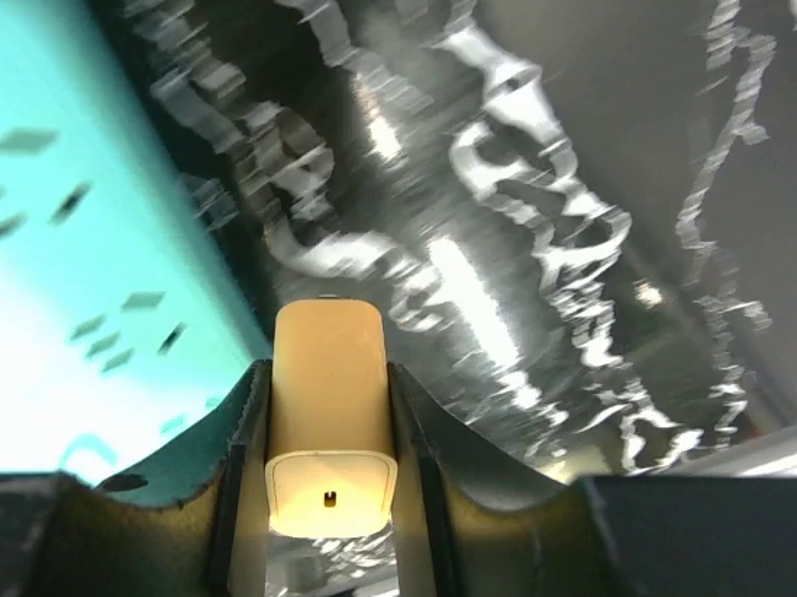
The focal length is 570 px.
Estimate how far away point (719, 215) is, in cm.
17.8
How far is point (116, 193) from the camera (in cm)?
11.2
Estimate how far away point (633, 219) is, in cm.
17.4
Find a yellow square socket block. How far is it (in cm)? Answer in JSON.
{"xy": [331, 467], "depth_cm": 11.6}
